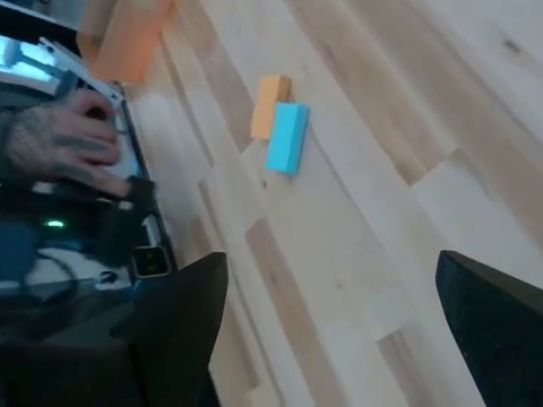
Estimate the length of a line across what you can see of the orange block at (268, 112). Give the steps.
Real size ~ 6.1 cm
Opposite edges: (264, 139), (276, 74)
Apparent size = sqrt((276 - 264)**2 + (139 - 74)**2) = 66 px
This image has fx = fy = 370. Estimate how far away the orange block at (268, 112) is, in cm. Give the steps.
Depth = focal length * real size / apparent size = 370 * 6.1 / 66 = 34.2 cm
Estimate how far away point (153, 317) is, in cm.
6.6
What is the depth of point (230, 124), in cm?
41.2
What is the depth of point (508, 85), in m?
0.22
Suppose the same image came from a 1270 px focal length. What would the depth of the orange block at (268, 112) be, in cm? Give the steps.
Depth = focal length * real size / apparent size = 1270 * 6.1 / 66 = 117.4 cm
